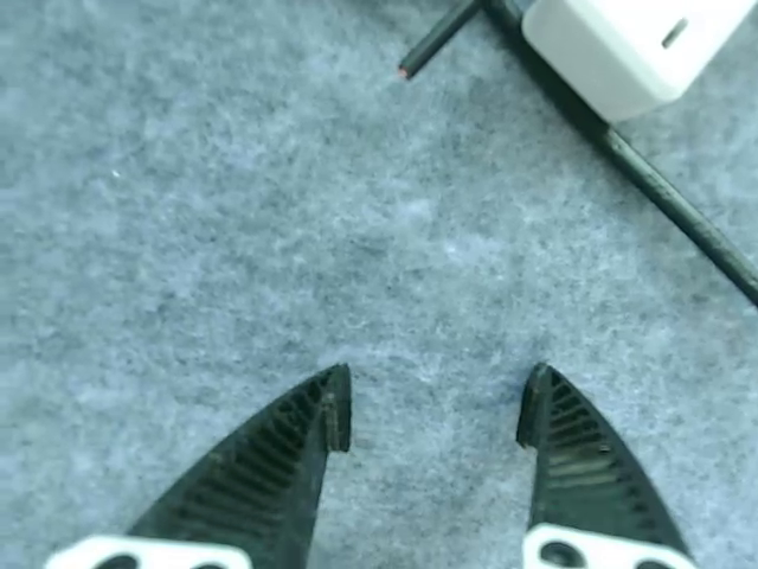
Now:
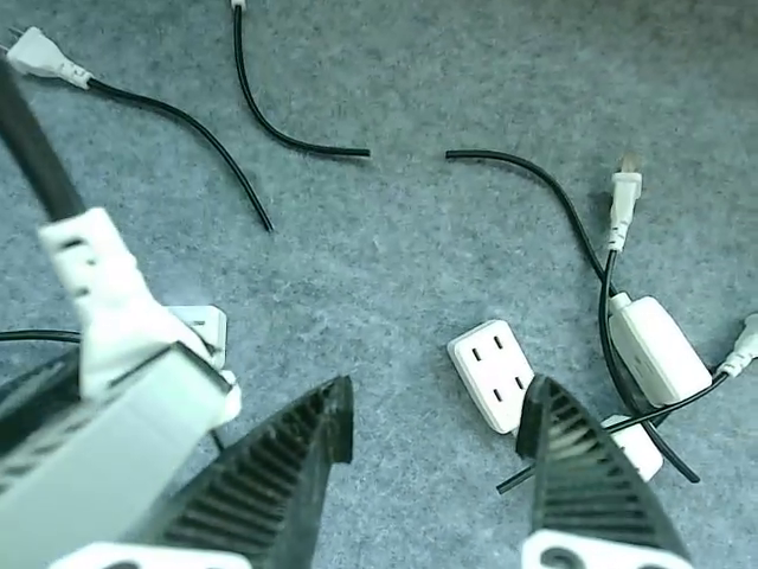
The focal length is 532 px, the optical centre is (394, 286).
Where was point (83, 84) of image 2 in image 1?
out of view
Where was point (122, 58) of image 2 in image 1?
out of view
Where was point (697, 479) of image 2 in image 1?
out of view
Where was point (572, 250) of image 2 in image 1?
out of view
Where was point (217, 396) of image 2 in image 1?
moved
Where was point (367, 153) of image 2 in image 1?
out of view
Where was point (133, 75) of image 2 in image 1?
out of view
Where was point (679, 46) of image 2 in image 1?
out of view
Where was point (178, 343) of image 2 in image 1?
moved
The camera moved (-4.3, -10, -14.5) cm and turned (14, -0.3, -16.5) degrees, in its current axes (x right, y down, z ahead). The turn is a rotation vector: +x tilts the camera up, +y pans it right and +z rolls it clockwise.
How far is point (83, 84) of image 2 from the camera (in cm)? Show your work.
Same point in image 1: out of view, so can't triangulate
Depth by eye ≈ 29.4 cm
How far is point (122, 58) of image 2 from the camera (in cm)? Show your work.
Same point in image 1: out of view, so can't triangulate
Depth by eye ≈ 30.1 cm
